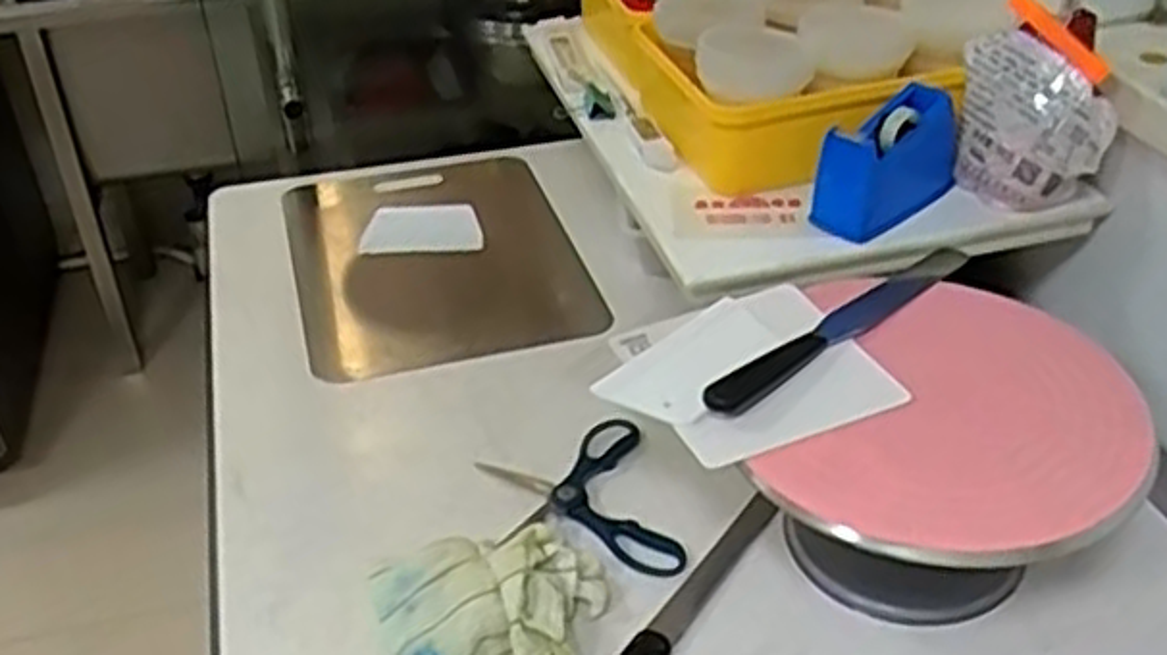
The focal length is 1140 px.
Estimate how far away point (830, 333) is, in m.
0.864
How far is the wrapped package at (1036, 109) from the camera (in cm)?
95.4
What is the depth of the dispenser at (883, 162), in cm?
95.9
